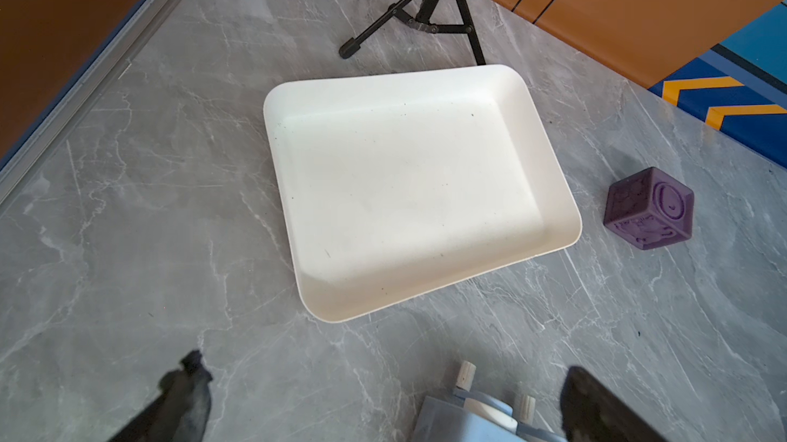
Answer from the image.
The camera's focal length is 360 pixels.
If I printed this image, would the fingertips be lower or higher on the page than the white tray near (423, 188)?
lower
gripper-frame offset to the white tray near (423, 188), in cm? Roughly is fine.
3 centimeters to the right, then 8 centimeters down, then 25 centimeters forward
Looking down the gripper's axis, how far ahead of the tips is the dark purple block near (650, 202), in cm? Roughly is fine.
26 centimeters
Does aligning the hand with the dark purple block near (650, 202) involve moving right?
yes
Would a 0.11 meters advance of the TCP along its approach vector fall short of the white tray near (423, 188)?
yes
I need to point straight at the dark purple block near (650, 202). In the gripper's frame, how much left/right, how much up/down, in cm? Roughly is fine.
26 centimeters to the right, then 10 centimeters down
